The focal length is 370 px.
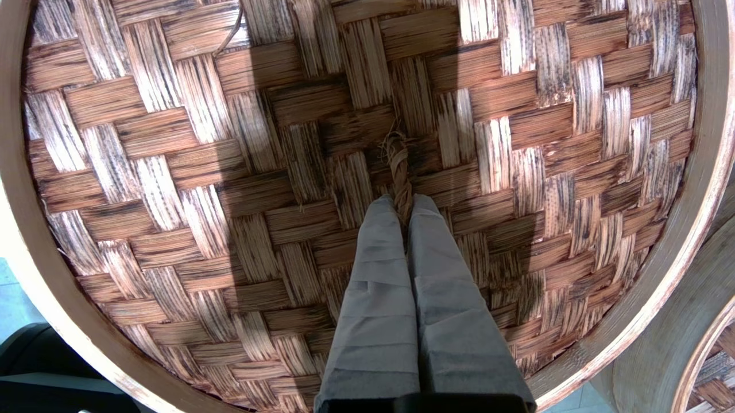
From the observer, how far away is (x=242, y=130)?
0.126m

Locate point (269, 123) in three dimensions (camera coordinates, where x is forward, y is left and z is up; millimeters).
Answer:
(126, 34, 29)

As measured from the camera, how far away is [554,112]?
0.135 meters

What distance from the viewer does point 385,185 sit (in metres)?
0.138

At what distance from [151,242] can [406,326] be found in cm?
11.2

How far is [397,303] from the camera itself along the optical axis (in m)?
0.083

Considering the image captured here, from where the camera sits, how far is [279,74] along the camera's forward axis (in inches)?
4.73

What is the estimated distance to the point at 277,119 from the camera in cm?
12.6

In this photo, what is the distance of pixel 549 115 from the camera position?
0.136 meters

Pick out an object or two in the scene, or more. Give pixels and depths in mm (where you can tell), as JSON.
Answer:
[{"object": "twisted knot", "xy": [398, 166]}, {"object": "bamboo steamer lid", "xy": [229, 172], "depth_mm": 132}]

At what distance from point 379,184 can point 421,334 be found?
71 mm

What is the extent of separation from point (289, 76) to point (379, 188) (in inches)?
1.99

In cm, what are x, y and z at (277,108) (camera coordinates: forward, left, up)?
(12.4, 3.2, 3.4)

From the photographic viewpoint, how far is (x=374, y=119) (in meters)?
0.129

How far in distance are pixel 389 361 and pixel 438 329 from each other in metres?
0.012
